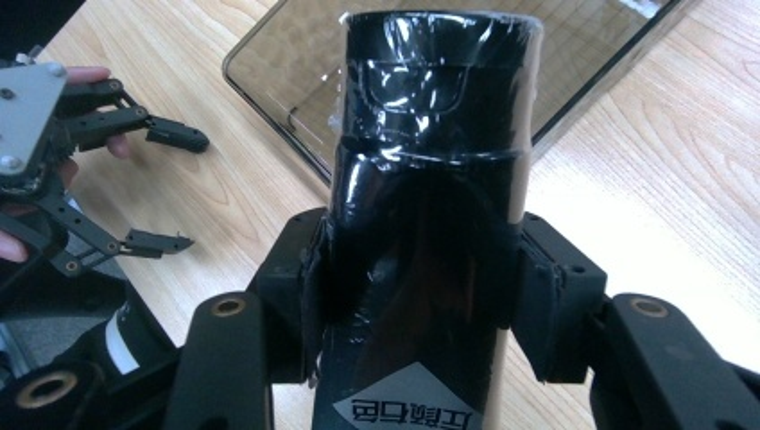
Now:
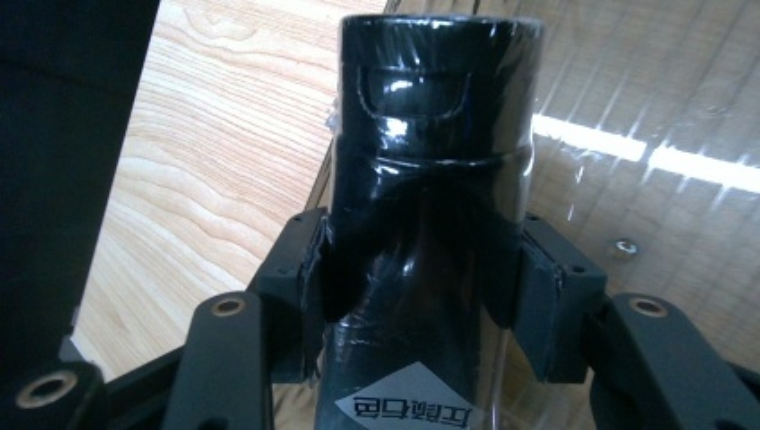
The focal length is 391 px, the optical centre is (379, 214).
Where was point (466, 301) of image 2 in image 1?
on the gripper
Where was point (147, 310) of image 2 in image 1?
[137, 47]
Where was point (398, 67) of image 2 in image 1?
moved
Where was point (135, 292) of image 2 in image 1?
[128, 32]
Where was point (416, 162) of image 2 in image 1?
moved
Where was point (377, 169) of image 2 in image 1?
moved
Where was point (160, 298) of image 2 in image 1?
[154, 39]
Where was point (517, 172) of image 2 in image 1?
on the gripper
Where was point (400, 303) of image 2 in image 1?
moved
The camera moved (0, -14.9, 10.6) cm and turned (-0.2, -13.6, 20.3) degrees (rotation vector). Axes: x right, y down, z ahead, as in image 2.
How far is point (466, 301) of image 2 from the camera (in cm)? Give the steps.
Match in image 1: it moves with the camera, so can't triangulate
Depth ~ 7.6 cm
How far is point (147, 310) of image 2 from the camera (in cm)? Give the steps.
Match in image 1: (137, 47)
Lens distortion: small
Without the rotation = (137, 47) rotated by (0.2, 13.6, -20.3) degrees = (213, 133)
Parallax in y = 133 - 310 = -177 px
Pixels from centre = 133 - 214 = -81 px
Depth = (focal length * move down - pixels from centre * move ahead) / parallax = (391 * (-14.9) - (-81) * 10.6) / (-177) = (-5825.9 - (-858.6)) / (-177) = -4967.3 / (-177) = 28.1 cm
